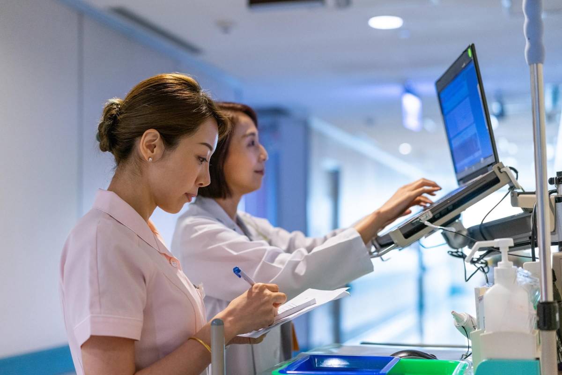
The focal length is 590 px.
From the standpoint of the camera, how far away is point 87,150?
3537mm

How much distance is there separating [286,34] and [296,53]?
51cm

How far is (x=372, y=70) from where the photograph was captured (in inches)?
211

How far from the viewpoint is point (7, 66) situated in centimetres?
290

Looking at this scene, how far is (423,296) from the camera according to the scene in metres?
8.84

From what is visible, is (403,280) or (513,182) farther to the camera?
(403,280)

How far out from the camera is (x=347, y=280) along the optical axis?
176cm

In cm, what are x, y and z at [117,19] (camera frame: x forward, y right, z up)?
(379, -106, 108)

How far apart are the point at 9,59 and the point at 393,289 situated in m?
11.2

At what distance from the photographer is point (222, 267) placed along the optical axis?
5.77 feet

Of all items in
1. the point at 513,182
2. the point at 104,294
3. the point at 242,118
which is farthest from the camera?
the point at 242,118

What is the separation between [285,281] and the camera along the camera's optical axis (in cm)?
169

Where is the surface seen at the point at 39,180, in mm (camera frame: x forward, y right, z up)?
(3125, -1287, 36)

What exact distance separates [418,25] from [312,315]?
13.4 ft

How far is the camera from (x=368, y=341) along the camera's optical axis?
202cm

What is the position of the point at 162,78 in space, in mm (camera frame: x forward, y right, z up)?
(1318, -267, 246)

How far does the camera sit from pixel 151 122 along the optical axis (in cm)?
126

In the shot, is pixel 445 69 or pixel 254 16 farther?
pixel 445 69

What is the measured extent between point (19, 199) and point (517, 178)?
2.41 meters

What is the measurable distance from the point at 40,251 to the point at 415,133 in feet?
22.0

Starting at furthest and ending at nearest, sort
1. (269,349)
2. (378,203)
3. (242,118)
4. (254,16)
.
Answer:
(378,203), (254,16), (242,118), (269,349)

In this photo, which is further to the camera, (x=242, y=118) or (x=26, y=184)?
(x=26, y=184)

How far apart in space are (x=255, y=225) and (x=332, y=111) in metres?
5.06
